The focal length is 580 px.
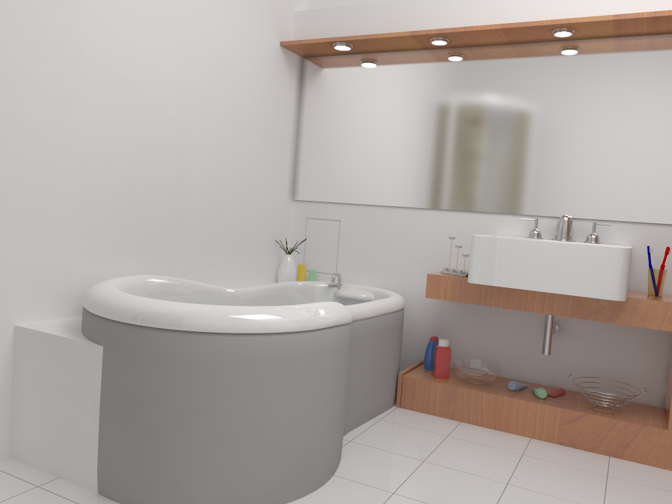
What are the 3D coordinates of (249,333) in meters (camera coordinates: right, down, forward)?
(-0.27, 0.26, 1.82)

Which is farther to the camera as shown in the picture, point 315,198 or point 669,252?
point 315,198

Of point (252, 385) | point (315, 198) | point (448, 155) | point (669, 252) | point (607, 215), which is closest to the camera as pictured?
point (252, 385)

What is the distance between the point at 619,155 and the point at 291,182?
72.8 inches

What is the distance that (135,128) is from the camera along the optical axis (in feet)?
8.18

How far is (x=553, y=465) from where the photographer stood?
242cm

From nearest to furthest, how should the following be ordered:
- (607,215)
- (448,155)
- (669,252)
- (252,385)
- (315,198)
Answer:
(252,385), (669,252), (607,215), (448,155), (315,198)

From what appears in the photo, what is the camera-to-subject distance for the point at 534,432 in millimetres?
2705

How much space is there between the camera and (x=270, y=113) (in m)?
3.37

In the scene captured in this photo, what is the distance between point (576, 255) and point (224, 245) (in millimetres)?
1741

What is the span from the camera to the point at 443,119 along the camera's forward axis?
322cm

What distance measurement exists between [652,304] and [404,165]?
4.83 ft

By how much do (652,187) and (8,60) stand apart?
109 inches

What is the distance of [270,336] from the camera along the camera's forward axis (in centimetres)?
184

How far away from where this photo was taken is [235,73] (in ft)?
10.0

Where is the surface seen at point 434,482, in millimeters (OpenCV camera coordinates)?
(369, 862, 2175)

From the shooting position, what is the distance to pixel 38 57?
81.6 inches

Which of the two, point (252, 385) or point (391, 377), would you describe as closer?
point (252, 385)

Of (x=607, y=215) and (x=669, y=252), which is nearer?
(x=669, y=252)

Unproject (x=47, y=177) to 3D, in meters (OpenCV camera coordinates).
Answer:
(-1.06, -0.28, 2.15)

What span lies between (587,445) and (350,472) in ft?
3.75

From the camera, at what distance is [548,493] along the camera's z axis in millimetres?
2160

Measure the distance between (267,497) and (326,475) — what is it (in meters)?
0.28
